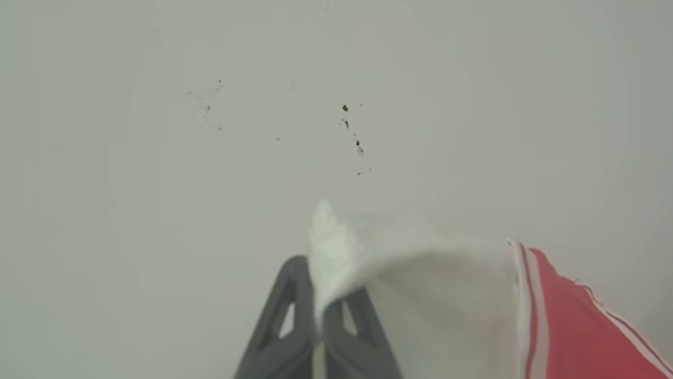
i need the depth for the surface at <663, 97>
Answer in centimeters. 44.5 centimeters
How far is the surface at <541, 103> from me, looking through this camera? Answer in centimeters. 42.9 centimeters
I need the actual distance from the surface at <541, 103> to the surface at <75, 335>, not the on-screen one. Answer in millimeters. 405 millimeters
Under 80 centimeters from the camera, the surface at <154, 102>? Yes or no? yes
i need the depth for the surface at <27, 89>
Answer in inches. 13.1 inches
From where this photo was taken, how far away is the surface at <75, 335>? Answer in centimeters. 34.5 centimeters
